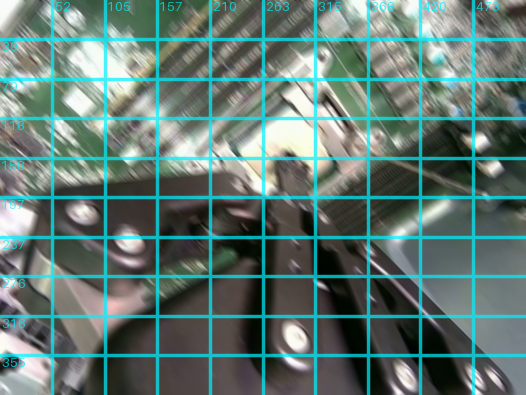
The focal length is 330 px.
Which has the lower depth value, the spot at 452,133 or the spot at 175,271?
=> The spot at 452,133.
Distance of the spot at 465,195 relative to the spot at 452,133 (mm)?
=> 54 mm.
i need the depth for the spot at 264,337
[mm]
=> 64 mm.
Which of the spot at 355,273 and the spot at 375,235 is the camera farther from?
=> The spot at 375,235.
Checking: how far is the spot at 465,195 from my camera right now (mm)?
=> 206 mm.
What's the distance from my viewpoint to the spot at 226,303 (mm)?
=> 74 mm.
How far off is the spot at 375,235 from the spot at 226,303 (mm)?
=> 170 mm.
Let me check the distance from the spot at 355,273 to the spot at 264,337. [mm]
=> 42 mm.
